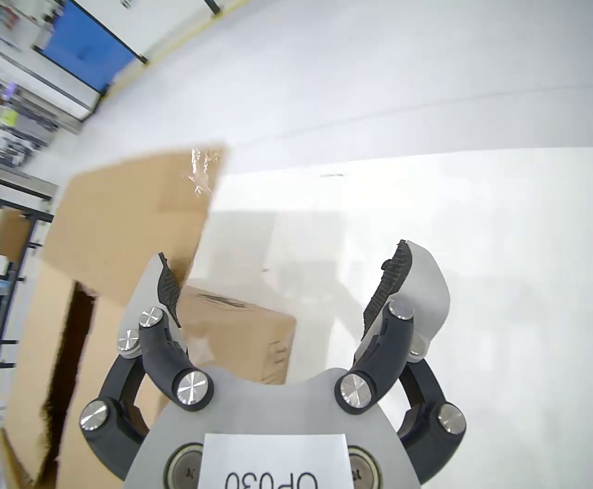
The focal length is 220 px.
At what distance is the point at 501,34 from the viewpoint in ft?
2.500

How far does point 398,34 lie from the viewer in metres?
1.012

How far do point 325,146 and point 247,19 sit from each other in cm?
170.8

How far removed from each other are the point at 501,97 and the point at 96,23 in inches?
155.15

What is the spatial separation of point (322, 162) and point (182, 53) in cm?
241.1

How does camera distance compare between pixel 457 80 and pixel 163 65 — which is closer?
pixel 457 80

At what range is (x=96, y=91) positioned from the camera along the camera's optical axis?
334.8 centimetres

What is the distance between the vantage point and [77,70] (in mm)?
2977

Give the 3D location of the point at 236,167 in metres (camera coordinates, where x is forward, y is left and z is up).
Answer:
(1.380, 0.292, 0.431)

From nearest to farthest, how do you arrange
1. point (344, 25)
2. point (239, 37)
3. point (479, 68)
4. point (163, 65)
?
point (479, 68) → point (344, 25) → point (239, 37) → point (163, 65)

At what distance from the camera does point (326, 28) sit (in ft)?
4.201

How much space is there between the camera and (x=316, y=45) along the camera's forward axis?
4.231ft

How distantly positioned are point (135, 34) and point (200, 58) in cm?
129.5

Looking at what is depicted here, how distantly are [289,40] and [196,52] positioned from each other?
4.097 ft

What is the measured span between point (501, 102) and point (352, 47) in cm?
79.6

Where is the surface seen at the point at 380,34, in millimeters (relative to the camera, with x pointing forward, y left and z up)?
(1067, -505, 1050)

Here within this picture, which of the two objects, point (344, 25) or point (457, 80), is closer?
point (457, 80)

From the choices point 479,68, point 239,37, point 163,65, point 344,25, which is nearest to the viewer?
point 479,68

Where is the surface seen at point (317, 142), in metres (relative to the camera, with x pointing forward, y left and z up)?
(1.101, -0.165, 0.476)

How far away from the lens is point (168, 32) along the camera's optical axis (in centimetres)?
243.3

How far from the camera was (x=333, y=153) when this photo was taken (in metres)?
1.035

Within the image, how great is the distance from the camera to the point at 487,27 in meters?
0.798

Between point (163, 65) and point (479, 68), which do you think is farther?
point (163, 65)
